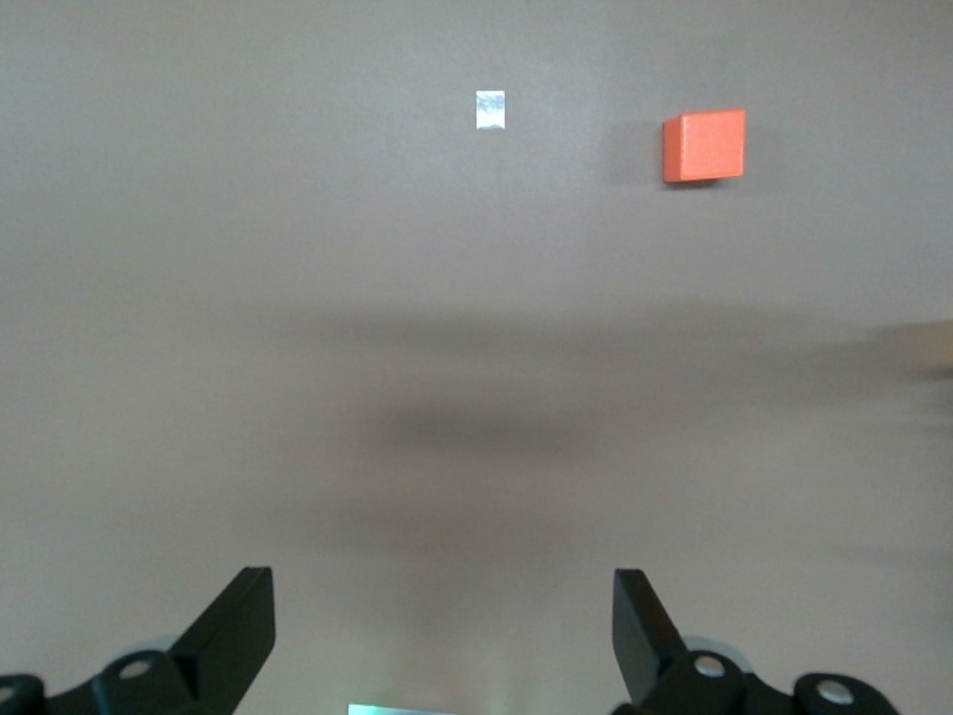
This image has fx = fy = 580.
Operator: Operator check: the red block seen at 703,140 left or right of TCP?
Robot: Right.
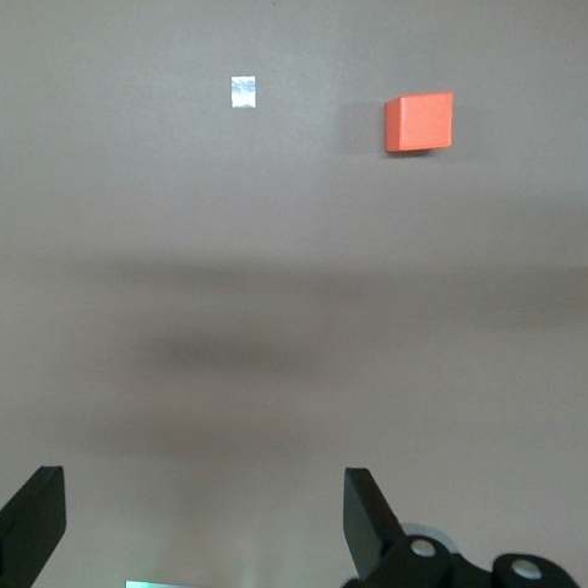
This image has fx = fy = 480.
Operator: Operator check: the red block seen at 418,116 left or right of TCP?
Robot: Right.
